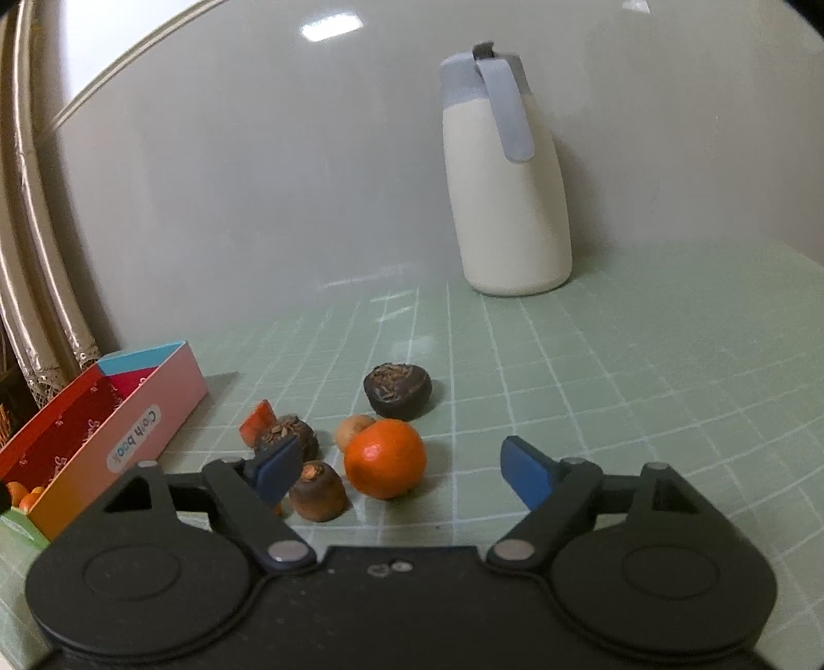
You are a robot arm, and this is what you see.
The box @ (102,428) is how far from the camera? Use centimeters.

21.4

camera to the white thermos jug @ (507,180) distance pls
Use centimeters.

33.7

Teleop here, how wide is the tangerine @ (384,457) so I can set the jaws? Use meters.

0.043

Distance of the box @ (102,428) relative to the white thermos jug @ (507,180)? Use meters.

0.410

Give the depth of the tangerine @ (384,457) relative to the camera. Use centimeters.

17.8

